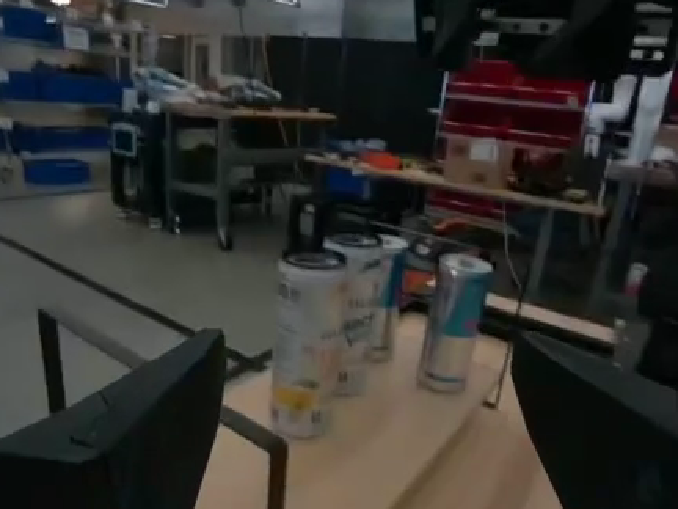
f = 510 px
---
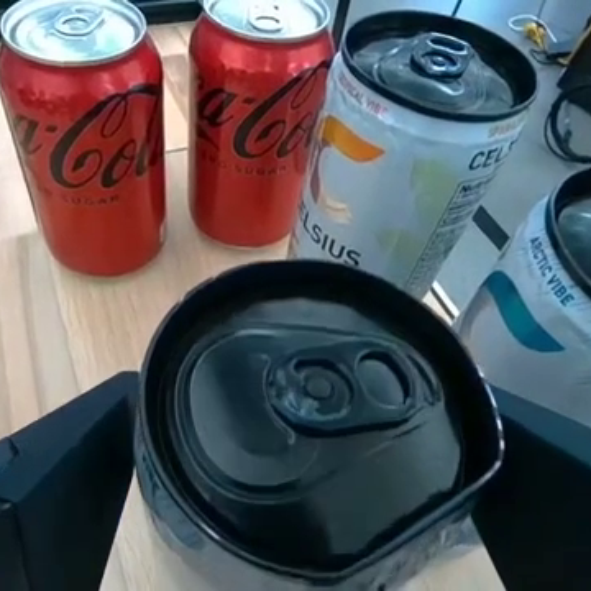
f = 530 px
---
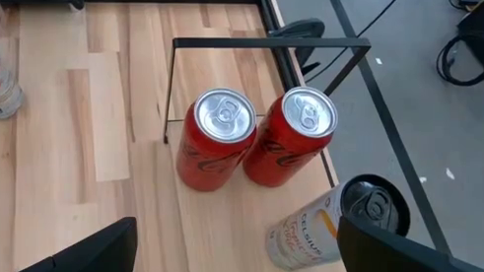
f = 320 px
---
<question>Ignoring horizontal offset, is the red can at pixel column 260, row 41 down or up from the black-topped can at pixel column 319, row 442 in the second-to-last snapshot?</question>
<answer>up</answer>
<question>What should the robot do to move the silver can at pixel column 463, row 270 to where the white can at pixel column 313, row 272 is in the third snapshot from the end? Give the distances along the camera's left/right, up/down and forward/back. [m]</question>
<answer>0.14 left / 0.00 down / 0.10 back</answer>
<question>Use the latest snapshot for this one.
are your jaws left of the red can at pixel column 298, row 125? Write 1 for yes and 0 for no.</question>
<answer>1</answer>
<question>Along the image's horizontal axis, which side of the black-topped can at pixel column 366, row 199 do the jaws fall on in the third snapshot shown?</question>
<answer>left</answer>
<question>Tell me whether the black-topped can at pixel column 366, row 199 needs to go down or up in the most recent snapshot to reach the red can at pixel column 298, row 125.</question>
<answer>up</answer>
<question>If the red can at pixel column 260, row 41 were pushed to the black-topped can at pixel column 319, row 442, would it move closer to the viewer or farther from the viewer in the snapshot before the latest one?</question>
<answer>closer</answer>
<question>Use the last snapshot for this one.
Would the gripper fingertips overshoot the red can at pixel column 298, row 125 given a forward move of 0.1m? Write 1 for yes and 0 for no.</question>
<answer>0</answer>
